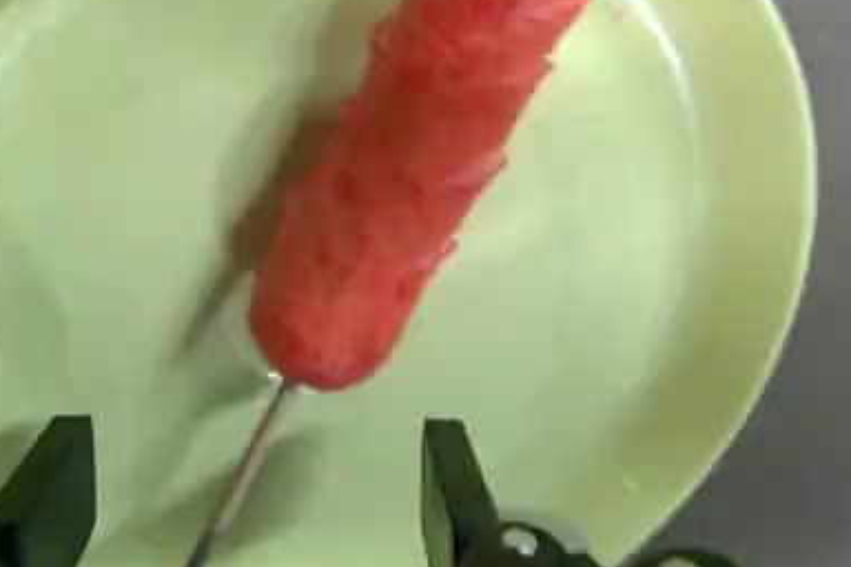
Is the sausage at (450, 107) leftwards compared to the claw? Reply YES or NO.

NO

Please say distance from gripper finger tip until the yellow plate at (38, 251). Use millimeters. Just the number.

54

